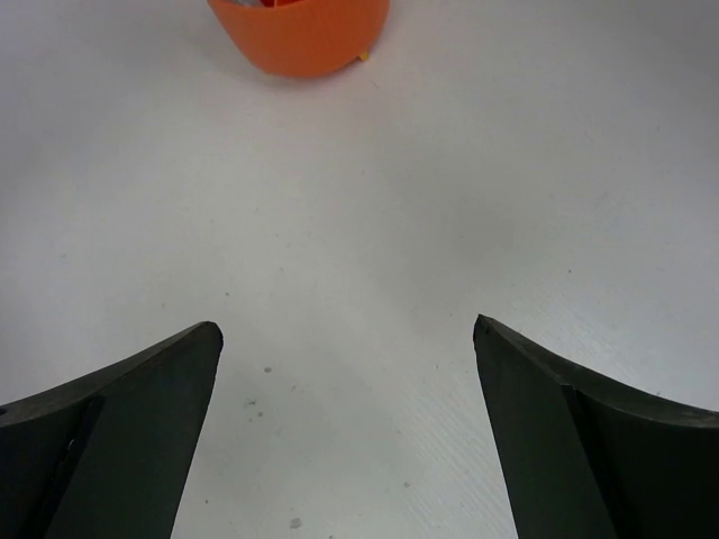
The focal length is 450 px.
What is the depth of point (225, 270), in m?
0.361
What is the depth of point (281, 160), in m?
0.377
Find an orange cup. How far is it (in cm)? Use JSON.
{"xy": [290, 38], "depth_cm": 32.2}
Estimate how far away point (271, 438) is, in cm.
32.4
